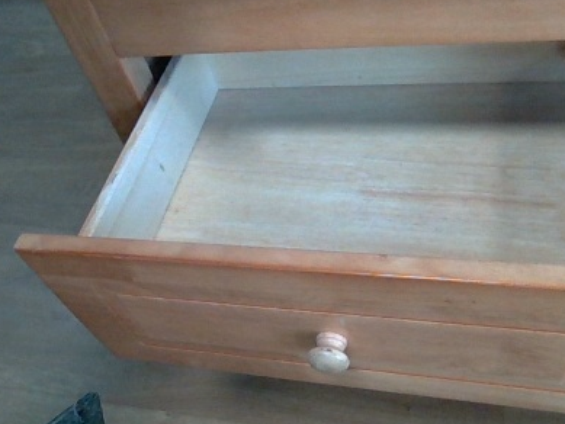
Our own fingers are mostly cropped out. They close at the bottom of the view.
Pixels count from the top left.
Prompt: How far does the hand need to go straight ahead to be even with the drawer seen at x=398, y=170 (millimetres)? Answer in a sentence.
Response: The approach depth from the fingertips to the drawer seen at x=398, y=170 is about 363 millimetres.

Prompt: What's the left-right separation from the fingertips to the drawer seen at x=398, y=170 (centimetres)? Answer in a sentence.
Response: The side offset from the fingertips to the drawer seen at x=398, y=170 works out to 8.2 centimetres to the right.

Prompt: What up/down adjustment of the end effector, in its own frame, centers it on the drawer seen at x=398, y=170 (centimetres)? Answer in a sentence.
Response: The up/down offset of the drawer seen at x=398, y=170 from the tool axis, in the tool frame, is 8.5 centimetres down.

